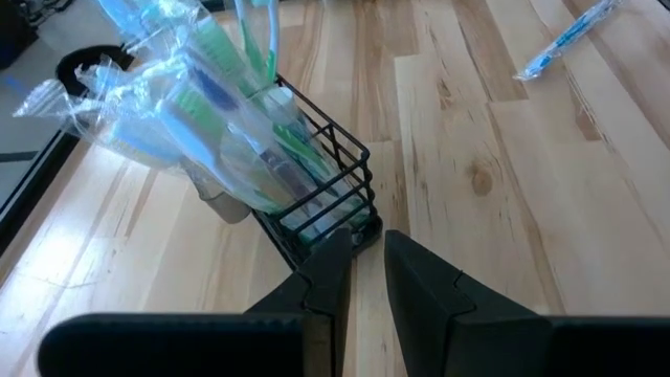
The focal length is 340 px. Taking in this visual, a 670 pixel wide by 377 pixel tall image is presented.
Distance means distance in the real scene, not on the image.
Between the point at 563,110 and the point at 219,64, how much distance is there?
0.336m

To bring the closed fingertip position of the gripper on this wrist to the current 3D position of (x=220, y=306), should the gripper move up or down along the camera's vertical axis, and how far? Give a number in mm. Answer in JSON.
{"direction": "down", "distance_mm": 75}

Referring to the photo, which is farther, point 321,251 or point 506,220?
point 506,220

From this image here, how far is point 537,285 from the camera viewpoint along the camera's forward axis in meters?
0.243

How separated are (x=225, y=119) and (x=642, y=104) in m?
0.388

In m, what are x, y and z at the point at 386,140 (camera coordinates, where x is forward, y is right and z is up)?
(0.353, 0.051, 0.053)

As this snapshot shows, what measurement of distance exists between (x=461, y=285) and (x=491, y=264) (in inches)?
8.46

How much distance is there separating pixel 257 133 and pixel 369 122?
22.4 cm

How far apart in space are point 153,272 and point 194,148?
23.5cm

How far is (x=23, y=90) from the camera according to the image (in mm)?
2614

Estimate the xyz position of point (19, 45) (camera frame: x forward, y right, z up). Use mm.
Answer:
(3027, -2862, 1317)

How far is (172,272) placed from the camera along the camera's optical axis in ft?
0.999

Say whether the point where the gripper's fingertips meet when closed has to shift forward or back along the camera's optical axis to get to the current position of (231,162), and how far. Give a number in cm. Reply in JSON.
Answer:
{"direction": "forward", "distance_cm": 4.2}

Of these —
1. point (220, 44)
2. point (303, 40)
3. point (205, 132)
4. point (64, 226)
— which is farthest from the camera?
point (303, 40)

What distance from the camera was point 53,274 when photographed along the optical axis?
326 mm

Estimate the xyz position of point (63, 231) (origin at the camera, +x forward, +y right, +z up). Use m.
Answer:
(0.357, -0.292, -0.043)

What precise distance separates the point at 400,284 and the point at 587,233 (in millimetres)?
248

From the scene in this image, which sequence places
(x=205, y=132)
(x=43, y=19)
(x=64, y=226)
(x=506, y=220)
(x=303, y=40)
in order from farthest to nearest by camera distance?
(x=43, y=19)
(x=303, y=40)
(x=64, y=226)
(x=506, y=220)
(x=205, y=132)

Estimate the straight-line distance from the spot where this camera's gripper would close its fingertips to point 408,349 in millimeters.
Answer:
34

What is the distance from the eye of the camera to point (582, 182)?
285 mm

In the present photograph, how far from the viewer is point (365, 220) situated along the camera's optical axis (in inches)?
10.47

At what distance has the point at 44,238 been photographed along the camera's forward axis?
1.169ft

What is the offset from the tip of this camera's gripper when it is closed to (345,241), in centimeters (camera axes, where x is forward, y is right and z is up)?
(-1.4, -0.8, 0.5)

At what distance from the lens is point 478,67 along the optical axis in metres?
0.396

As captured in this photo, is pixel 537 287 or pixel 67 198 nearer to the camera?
pixel 537 287

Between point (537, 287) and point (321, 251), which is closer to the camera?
point (321, 251)

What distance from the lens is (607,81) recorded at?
0.348 m
